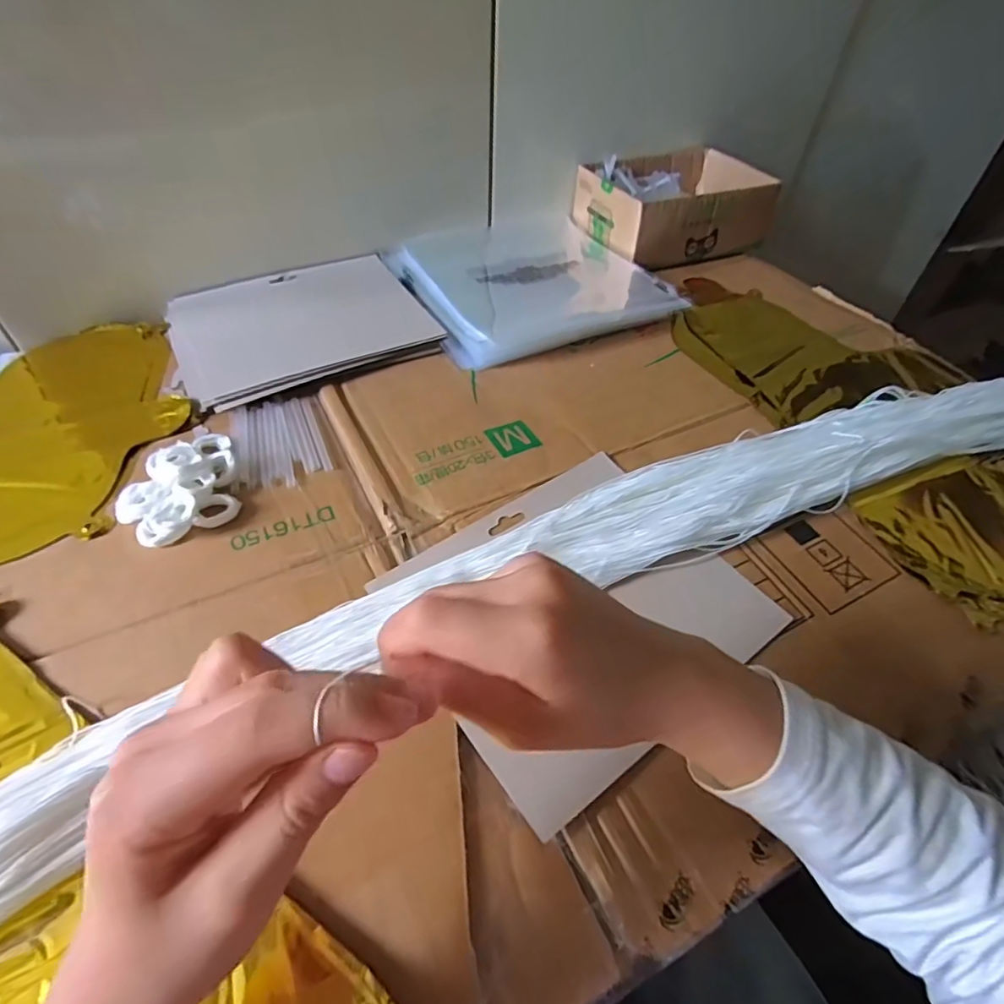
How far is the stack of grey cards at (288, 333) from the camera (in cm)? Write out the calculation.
Opposite edges: (176, 373), (415, 297)
True span ≈ 22.2 cm
Span in the image = sqrt((415 - 176)^2 + (373 - 297)^2) = 251 px
Focal length ≈ 570 px
Distance from the camera = focal length * true span / span in the image = 570 * 22.2 / 251 = 50.4 cm
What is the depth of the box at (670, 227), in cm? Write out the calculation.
Opposite edges: (572, 220), (780, 189)
True span ≈ 23.8 cm
Span in the image = sqrt((780 - 572)^2 + (220 - 189)^2) = 210 px
Distance from the camera = focal length * true span / span in the image = 570 * 23.8 / 210 = 64.6 cm
